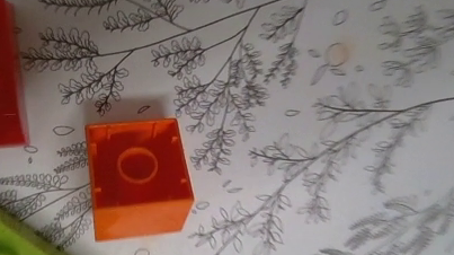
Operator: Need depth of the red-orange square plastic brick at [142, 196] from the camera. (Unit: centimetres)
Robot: 13.7 cm or so.
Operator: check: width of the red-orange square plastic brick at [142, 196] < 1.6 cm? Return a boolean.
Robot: False
